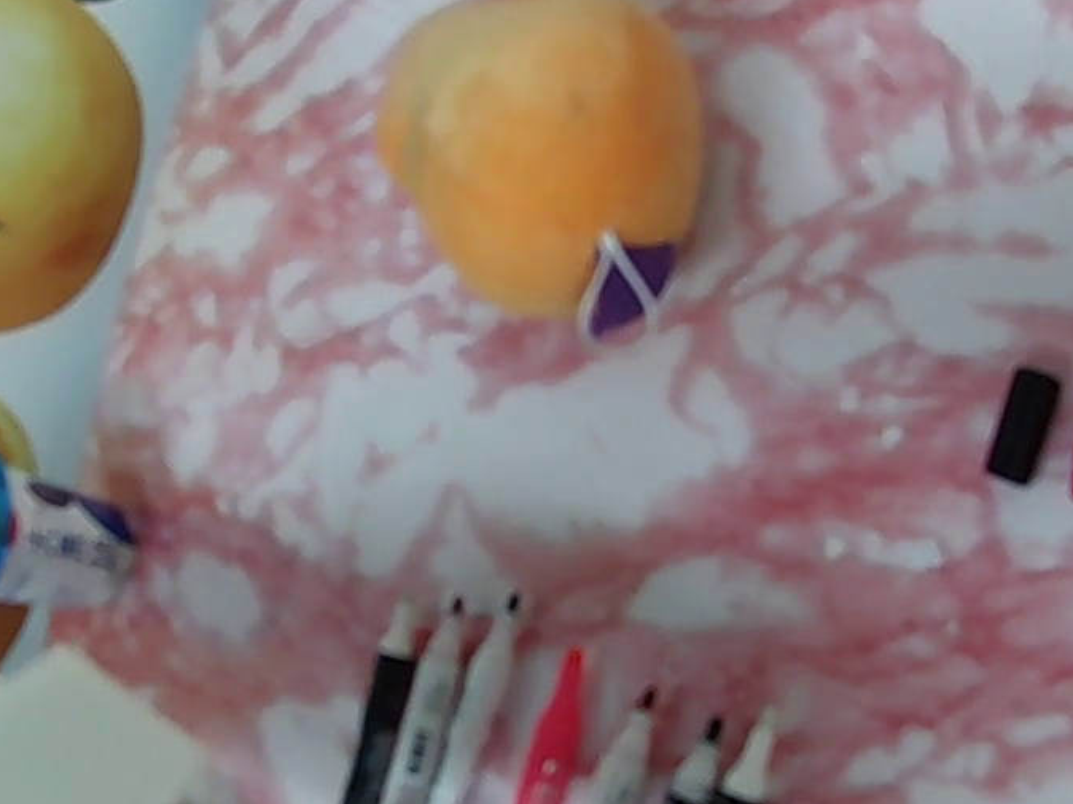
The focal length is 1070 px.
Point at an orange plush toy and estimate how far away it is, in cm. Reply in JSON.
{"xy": [540, 117], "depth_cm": 31.1}
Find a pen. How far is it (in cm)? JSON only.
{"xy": [398, 648], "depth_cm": 40.6}
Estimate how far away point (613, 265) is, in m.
0.318
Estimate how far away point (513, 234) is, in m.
0.324
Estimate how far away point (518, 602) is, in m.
0.379
